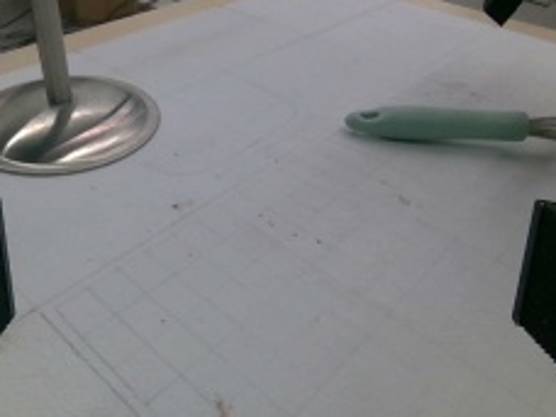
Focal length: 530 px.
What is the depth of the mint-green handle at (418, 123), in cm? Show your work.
Actual size ~ 12.6 cm
Opposite edges: (347, 123), (527, 123)
Size in pixels = 527 - 347 = 180 px
Distance = focal length * actual size / size in pixels = 530 * 12.6 / 180 = 37.1 cm
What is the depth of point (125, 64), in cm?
49.5
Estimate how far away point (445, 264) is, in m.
0.296
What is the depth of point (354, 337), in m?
0.256
